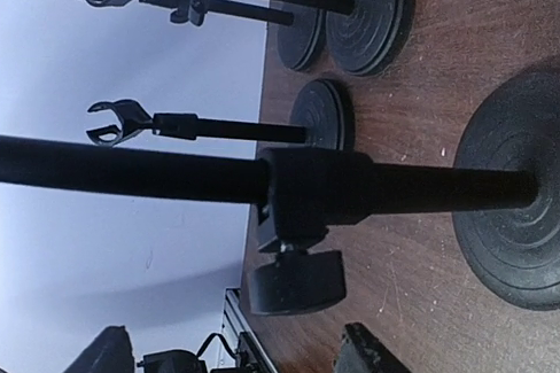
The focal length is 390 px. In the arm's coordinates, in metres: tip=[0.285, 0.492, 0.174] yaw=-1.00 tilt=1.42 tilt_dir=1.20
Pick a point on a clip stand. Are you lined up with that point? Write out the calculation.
Clip stand: at (371, 2)
Spot straight below the gripper: (546, 295)
Gap right in the image ≈ -0.050 m
Gap up in the image ≈ 0.224 m
Image right, in the arm's axes = (cos(yaw), sin(yaw)) = (cos(-1.00), sin(-1.00)) = (0.540, -0.841)
Image up, in the arm's axes = (-sin(yaw), cos(yaw)) = (0.841, 0.540)
Move = gap right * image right + gap up * image up = -0.050 * (0.540, -0.841) + 0.224 * (0.841, 0.540) = (0.161, 0.163) m
Target = tip + move = (0.285, 0.492) + (0.161, 0.163) = (0.446, 0.655) m
Distance to move = sqrt(0.161^2 + 0.163^2) = 0.229 m
Lined up (within 0.02 m)? 0.229 >= 0.02, so no
